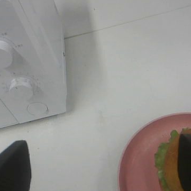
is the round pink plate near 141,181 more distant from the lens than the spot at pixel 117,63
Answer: No
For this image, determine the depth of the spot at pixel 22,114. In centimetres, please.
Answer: The spot at pixel 22,114 sits about 47.3 centimetres away.
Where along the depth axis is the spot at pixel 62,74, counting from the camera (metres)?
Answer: The camera is 0.513 metres from the spot at pixel 62,74.
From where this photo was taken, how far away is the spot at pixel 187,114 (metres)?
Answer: Around 0.421 metres.
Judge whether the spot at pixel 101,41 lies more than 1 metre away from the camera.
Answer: No
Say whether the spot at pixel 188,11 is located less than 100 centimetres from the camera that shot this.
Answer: Yes
